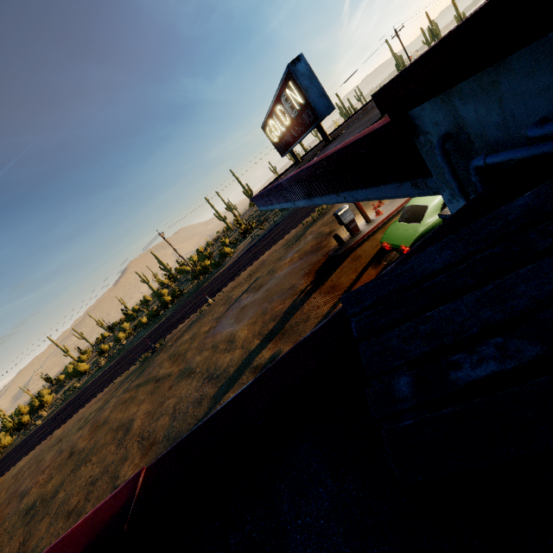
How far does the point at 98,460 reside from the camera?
13.8 metres

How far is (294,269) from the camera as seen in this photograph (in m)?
16.6

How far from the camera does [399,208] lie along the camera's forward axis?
1348 centimetres

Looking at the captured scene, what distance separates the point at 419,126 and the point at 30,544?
1964 cm

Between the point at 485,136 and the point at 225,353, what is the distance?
13217 millimetres

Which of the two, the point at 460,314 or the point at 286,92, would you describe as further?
the point at 286,92

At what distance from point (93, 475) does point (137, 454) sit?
11.2 feet

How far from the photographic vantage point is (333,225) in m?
17.9

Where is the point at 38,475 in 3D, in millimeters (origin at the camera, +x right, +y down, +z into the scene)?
(-15874, 13281, 18438)

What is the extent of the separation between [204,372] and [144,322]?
29.4 metres

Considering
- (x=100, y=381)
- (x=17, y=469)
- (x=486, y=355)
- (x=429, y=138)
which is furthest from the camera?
(x=100, y=381)

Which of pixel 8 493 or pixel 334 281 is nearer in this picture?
pixel 334 281

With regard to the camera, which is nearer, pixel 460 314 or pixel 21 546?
pixel 460 314

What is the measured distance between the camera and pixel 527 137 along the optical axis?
1.59m

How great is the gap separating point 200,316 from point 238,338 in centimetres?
912

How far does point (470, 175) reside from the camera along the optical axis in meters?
1.93

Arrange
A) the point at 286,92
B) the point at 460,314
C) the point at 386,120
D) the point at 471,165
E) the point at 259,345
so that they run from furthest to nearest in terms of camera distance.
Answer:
the point at 259,345 → the point at 286,92 → the point at 386,120 → the point at 471,165 → the point at 460,314

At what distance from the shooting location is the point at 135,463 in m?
11.2

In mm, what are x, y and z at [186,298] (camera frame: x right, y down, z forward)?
(-11358, 2772, 34781)

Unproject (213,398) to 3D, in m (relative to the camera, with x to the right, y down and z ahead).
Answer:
(-2.47, 4.82, 10.89)

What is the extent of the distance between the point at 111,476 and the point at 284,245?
16.9 meters

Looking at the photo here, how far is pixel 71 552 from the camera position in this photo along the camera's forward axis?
4.70 ft

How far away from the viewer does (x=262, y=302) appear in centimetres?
1574
